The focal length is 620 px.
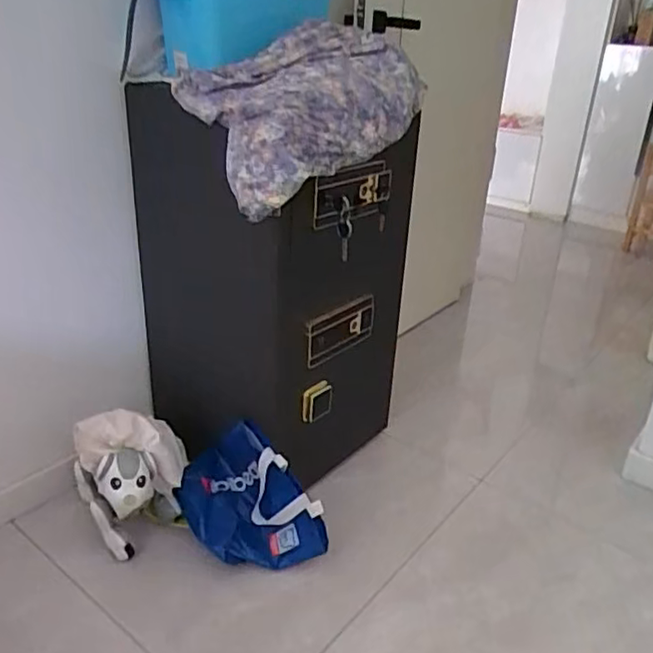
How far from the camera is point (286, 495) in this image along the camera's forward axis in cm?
126.3

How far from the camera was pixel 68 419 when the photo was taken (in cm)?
150.4

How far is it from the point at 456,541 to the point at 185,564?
57.8 cm

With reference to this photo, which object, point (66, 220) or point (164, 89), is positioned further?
point (66, 220)

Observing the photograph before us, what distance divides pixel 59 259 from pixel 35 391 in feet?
1.082

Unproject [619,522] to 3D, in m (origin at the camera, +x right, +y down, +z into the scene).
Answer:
(0.685, 0.459, 1.457)

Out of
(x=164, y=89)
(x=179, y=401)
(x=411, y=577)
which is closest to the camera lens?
(x=164, y=89)

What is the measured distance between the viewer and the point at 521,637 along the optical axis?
3.775 ft

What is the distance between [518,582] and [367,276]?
0.752 meters

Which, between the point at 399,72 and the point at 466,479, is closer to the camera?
the point at 399,72

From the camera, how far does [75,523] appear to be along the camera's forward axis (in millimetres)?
1348

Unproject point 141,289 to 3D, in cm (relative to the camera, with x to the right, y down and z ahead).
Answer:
(-42.9, -8.6, 144.3)

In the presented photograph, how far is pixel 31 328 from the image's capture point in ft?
5.050

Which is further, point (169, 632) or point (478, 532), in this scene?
point (478, 532)

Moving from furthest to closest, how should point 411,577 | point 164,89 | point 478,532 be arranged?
point 478,532
point 411,577
point 164,89

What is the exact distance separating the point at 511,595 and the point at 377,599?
0.268 metres

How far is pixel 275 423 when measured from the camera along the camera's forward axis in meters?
1.472

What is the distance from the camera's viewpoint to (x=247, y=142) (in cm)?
100.4

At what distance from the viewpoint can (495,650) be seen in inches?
43.96

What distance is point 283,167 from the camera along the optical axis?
0.989m

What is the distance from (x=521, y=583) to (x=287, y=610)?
476 mm

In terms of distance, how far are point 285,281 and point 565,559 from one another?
895 millimetres

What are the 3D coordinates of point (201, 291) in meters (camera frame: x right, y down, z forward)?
(-0.273, -0.075, 1.356)
